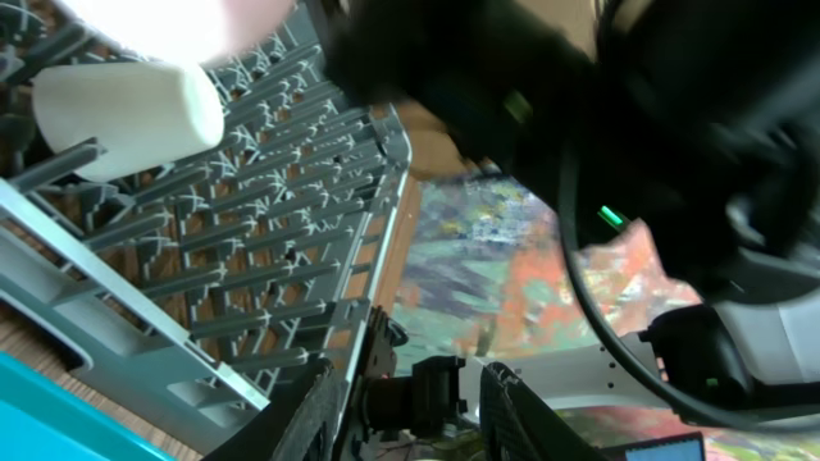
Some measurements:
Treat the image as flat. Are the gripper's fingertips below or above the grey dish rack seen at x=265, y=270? Below
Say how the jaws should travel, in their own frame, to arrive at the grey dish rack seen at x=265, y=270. Left: 12.7cm, down: 11.9cm, forward: 24.1cm
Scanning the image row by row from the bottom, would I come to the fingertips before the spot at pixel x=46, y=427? No
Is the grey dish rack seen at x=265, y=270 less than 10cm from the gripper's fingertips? No
